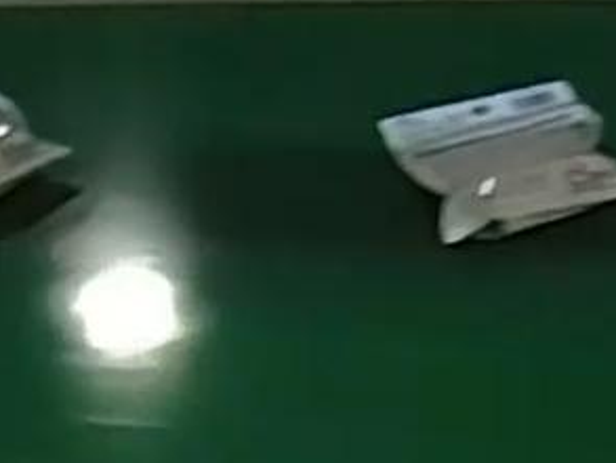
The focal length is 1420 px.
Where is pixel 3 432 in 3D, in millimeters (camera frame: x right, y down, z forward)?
(-171, 113, 817)

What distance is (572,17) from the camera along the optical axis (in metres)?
1.035

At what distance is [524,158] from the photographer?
664 millimetres

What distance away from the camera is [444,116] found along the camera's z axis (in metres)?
0.743

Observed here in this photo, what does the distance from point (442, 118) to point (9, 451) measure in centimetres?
31.1

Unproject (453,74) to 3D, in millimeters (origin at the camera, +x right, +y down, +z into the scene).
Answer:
(108, -117, 1051)

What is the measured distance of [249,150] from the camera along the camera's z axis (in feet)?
3.242

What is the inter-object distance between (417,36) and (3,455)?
1.388 ft

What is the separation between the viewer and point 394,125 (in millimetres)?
738

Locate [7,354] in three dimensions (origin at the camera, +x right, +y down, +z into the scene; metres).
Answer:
(-0.171, 0.070, 0.823)

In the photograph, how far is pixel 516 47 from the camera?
1045mm

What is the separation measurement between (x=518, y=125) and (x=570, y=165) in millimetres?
69

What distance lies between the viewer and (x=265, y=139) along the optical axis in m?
1.005

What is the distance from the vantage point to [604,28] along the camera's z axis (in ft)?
3.403

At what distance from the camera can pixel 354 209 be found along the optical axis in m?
1.039
